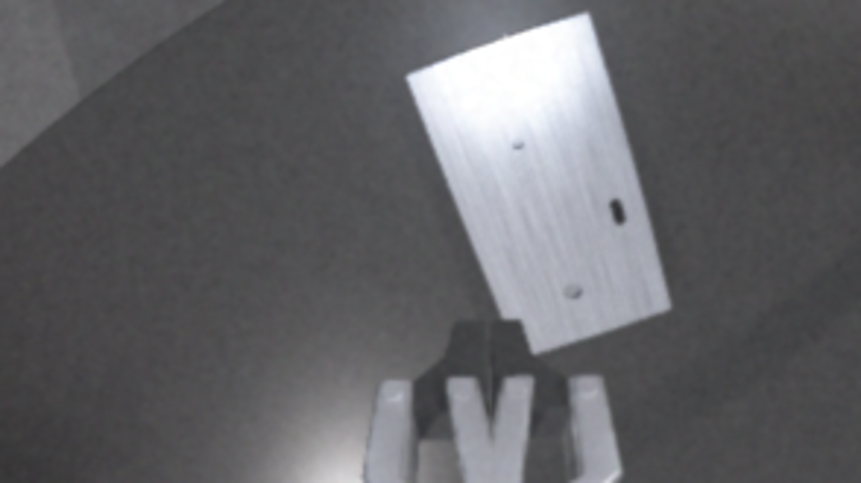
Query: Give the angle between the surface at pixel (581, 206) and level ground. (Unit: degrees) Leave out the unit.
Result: 0
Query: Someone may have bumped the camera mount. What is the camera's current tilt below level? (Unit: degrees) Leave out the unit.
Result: 66
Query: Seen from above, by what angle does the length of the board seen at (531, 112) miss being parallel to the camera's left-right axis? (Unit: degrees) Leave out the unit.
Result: 68
